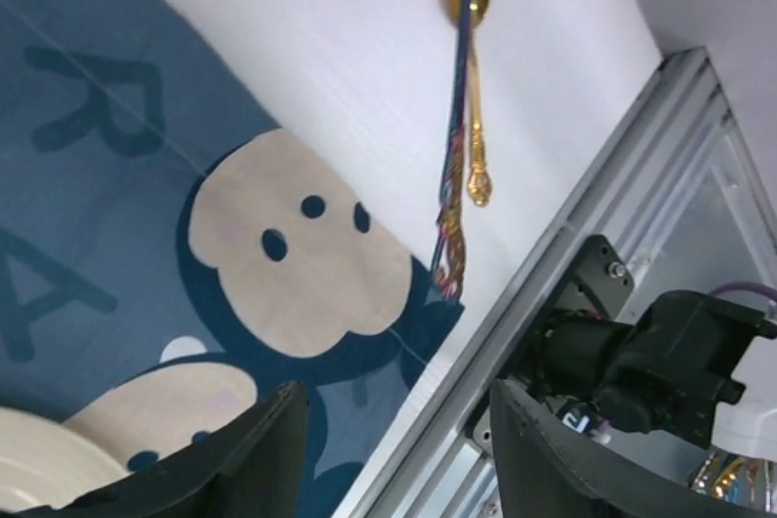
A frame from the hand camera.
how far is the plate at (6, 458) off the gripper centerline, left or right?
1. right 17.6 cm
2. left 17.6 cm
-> 2.
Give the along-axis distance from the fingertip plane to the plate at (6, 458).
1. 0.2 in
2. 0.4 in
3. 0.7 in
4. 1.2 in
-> 4.
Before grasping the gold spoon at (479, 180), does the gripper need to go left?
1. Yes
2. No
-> 2.
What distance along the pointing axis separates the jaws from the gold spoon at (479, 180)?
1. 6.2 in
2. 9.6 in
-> 2.
